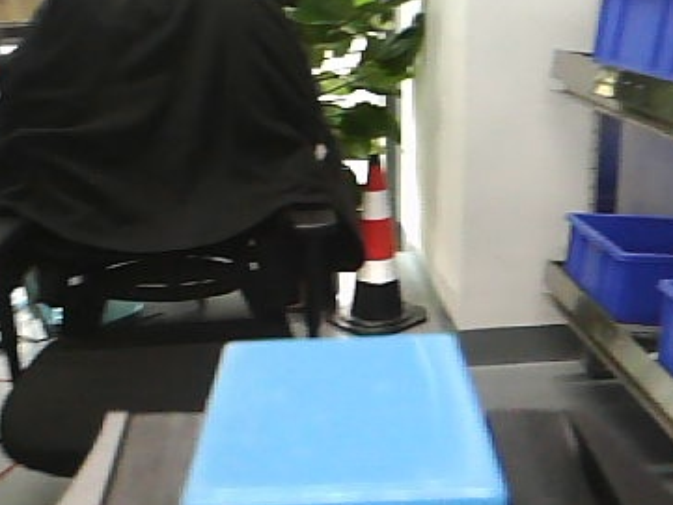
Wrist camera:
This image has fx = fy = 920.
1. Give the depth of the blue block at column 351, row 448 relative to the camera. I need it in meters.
Roughly 0.086 meters from the viewpoint.
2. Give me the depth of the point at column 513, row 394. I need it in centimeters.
I'd say 231.6 centimeters.
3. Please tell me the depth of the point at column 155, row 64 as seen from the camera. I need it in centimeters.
The camera is 172.0 centimeters from the point at column 155, row 64.
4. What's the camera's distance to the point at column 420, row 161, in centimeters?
280.6 centimeters or so.
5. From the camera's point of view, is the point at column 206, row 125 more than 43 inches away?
Yes.
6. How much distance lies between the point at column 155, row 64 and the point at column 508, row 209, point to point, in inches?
That's roughly 39.7 inches.
